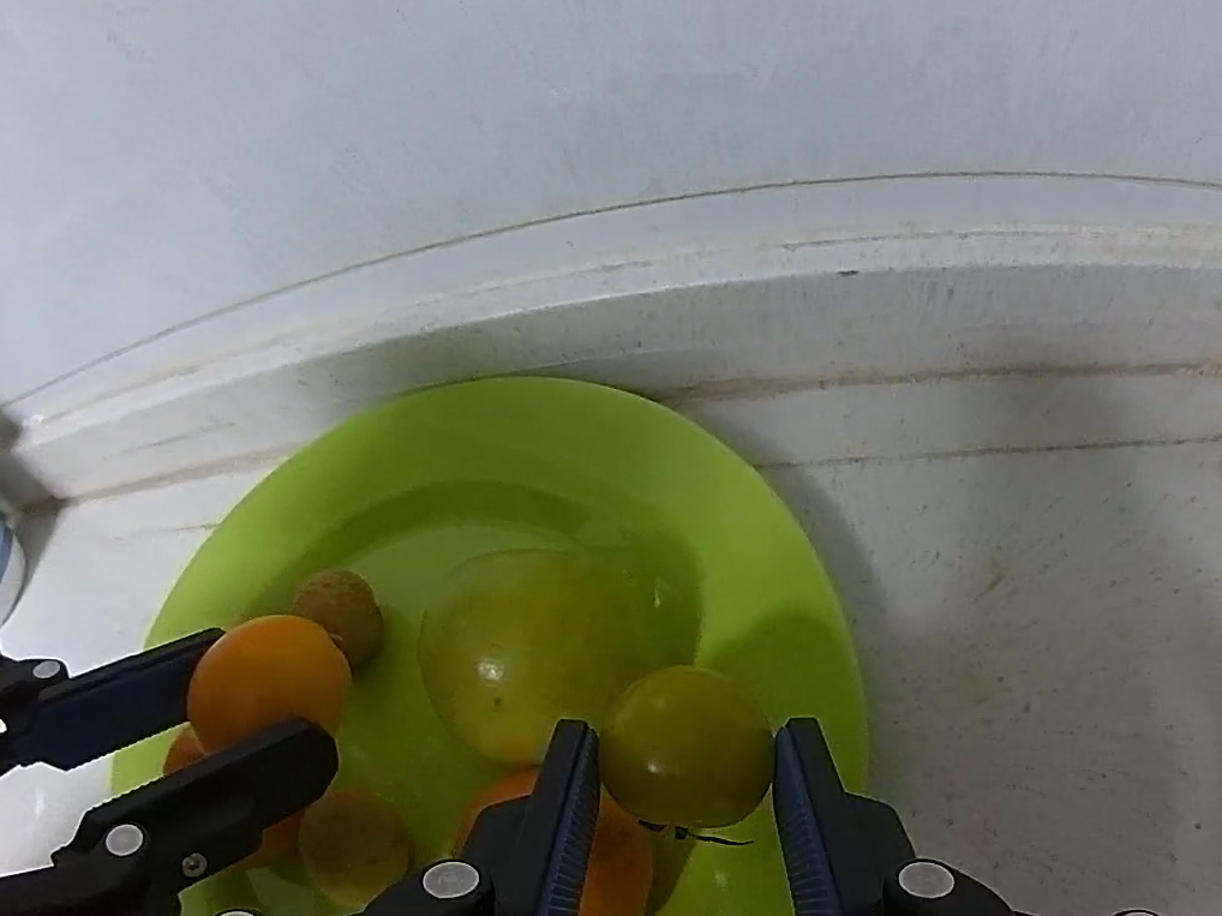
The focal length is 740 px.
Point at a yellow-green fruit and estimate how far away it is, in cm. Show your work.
Location: (684, 742)
Edges: (686, 666), (686, 827)
Size in the image = 827 − 666 = 161 px
True size ≈ 2.6 cm
Distance from the camera = focal length × true size ÷ size in the image = 740 × 2.6 ÷ 161 = 12.0 cm
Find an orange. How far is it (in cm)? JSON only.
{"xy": [277, 666], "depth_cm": 13.0}
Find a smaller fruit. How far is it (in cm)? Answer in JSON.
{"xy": [337, 602], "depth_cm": 18.0}
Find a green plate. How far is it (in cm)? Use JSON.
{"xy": [437, 477], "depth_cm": 21.1}
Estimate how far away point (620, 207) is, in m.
0.184
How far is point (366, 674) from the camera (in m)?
0.190
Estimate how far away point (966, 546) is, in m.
0.183
